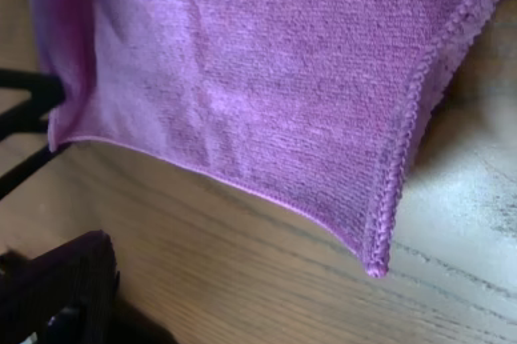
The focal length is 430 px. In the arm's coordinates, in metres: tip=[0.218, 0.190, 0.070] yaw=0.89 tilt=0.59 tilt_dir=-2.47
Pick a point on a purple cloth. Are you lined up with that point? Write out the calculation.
Purple cloth: pixel (264, 2)
Spot straight below the gripper: (442, 150)
Error right in the picture ≈ -0.084 m
Error up in the picture ≈ 0.050 m
Picture right, in the arm's axes = (cos(yaw), sin(yaw)) = (cos(0.89), sin(0.89)) = (0.629, 0.777)
Picture up, in the arm's axes = (-sin(yaw), cos(yaw)) = (-0.777, 0.629)
Move = error right × picture right + error up × picture up = -0.084 × (0.629, 0.777) + 0.050 × (-0.777, 0.629) = (-0.092, -0.034) m
Target = tip + move = (0.218, 0.190) + (-0.092, -0.034) = (0.126, 0.156) m
Distance to move = √((-0.092)² + (-0.034)²) = 0.098 m
Lined up (within 0.02 m)? 0.098 ≥ 0.02, so no
